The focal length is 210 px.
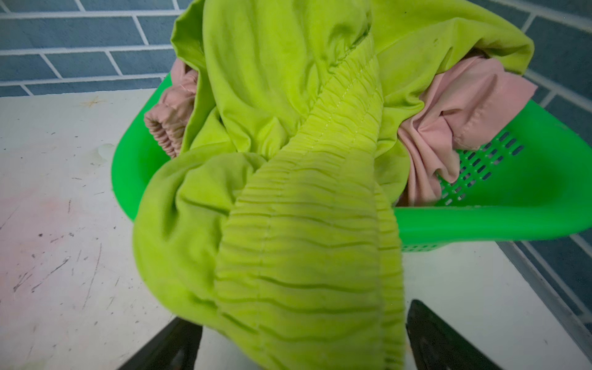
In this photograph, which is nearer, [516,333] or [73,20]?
[516,333]

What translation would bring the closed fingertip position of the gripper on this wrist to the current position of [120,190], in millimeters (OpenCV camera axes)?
(-83, -51, 2)

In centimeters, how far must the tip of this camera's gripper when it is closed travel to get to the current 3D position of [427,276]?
12.8

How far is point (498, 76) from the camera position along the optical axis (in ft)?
0.486

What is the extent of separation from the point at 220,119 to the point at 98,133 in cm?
26.7

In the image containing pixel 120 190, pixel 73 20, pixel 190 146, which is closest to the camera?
pixel 120 190

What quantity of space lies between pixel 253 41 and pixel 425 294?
0.668 feet

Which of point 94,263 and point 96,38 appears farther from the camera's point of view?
point 96,38

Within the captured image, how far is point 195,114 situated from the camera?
0.122 metres

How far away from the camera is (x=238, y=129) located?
12.1 cm

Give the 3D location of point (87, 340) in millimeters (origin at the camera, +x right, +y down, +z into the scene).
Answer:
(-143, 93, 139)

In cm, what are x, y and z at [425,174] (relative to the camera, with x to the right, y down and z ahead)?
(10.2, -1.3, 17.0)

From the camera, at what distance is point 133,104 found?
1.049ft

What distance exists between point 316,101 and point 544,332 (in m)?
0.221

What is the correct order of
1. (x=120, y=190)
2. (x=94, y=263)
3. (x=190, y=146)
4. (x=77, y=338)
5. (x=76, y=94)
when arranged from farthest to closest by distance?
(x=76, y=94), (x=94, y=263), (x=77, y=338), (x=190, y=146), (x=120, y=190)

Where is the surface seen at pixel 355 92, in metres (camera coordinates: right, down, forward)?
(0.038, -0.064, 0.143)

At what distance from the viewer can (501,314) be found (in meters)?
0.154

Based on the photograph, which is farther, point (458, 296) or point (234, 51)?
point (458, 296)

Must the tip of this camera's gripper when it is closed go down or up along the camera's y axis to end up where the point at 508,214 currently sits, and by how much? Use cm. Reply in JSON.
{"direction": "up", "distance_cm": 4.1}

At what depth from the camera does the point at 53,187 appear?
21.9cm

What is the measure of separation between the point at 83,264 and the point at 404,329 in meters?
0.235

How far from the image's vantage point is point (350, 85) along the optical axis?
0.142m

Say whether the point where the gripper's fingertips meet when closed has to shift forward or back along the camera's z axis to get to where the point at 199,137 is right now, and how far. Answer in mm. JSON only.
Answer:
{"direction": "forward", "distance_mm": 25}

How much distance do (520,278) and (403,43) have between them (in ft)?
0.678

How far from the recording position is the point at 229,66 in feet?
0.398

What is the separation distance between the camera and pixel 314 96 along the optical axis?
0.449 ft

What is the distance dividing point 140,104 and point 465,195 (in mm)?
432
